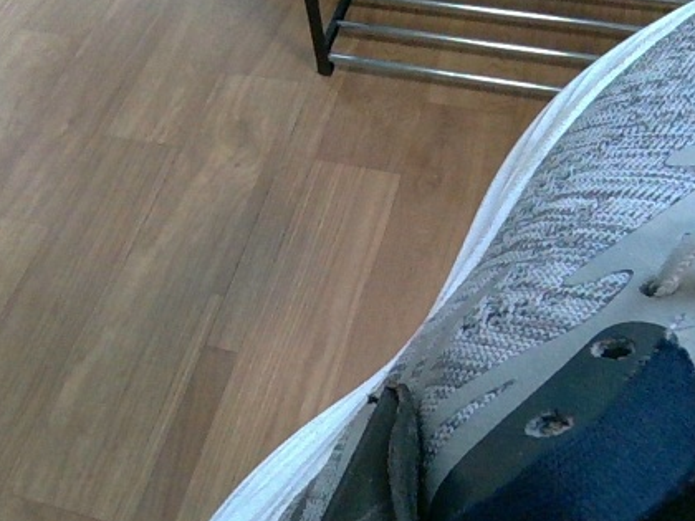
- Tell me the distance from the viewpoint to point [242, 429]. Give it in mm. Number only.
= 614
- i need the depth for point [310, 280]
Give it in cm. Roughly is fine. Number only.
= 68
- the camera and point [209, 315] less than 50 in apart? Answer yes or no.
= yes
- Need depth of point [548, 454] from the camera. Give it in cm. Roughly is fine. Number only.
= 6
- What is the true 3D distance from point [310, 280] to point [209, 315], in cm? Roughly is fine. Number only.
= 11
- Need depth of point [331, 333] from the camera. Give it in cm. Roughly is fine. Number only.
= 65
